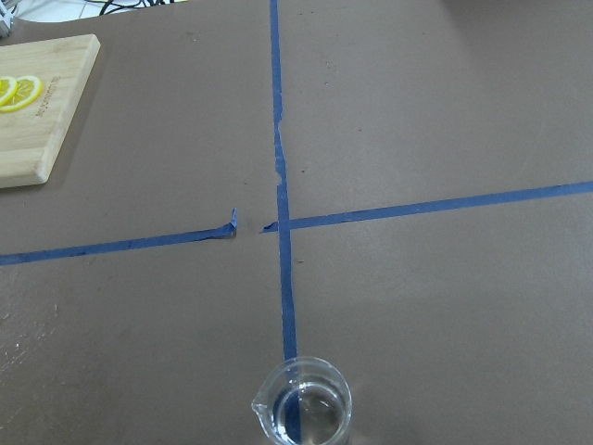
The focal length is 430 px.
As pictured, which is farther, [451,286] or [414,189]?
[414,189]

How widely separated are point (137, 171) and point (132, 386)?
210mm

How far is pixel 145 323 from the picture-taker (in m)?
0.33

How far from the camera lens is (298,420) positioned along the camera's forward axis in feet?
0.91

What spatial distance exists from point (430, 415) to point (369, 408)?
1.51 inches

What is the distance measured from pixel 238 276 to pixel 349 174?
0.450 ft

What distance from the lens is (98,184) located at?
0.42m

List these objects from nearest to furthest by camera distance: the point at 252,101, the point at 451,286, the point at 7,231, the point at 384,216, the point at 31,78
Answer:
the point at 451,286 < the point at 384,216 < the point at 7,231 < the point at 252,101 < the point at 31,78

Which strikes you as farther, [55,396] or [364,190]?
[364,190]

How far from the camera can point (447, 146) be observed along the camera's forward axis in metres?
0.40

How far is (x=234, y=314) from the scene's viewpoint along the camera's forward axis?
32.7cm

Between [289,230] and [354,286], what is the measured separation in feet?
0.25

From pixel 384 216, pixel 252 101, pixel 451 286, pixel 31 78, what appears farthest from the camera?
pixel 31 78

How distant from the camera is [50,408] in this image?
0.30 metres

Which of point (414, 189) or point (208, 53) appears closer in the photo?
point (414, 189)

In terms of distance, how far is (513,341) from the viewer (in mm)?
292

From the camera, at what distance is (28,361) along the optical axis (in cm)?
32.5

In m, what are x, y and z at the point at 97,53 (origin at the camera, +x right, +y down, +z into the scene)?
(-0.259, -0.218, 0.555)

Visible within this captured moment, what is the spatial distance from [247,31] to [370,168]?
0.903 ft

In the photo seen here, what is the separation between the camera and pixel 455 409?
0.27 m

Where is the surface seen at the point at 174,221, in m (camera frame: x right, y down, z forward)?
(-0.110, 0.000, 0.385)

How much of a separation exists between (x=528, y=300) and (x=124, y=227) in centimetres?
33.6

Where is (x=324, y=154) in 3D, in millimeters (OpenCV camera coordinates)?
(26, -64, 410)
